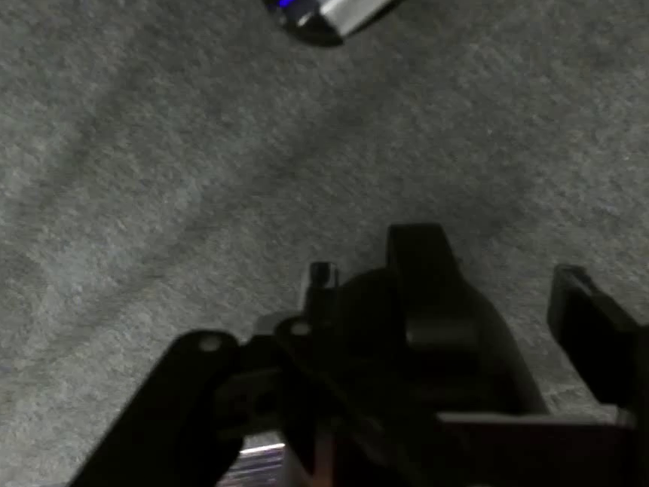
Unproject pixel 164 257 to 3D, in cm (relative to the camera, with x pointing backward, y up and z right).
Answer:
(-21.7, -0.5, -6.1)

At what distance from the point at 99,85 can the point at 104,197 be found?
0.134ft

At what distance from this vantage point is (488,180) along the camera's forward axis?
0.196 metres

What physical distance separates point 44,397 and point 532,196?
0.730 ft

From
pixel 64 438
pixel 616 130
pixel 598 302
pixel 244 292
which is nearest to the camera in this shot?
pixel 598 302

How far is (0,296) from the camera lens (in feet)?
0.749

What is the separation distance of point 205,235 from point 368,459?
14.3cm

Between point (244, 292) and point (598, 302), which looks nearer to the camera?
point (598, 302)

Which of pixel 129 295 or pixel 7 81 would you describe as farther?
pixel 129 295

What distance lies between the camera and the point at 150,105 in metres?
0.190

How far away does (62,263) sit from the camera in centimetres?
22.0

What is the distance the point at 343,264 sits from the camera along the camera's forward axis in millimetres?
214

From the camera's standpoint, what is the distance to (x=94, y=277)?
0.730ft

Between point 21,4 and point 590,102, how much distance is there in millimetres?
187

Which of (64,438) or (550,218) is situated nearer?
(550,218)

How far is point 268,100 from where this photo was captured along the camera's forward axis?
188 millimetres

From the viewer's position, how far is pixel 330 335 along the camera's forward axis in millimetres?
121

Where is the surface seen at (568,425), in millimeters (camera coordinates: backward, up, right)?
(-94, -31, 42)

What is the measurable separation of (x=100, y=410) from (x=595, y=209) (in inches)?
8.87

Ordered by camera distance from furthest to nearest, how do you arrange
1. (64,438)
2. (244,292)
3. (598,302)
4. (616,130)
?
(64,438), (244,292), (616,130), (598,302)

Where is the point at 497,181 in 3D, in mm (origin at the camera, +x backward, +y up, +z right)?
(-196, 22, 62)

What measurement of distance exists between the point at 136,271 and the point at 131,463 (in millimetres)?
144

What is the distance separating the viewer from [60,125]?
7.69 inches
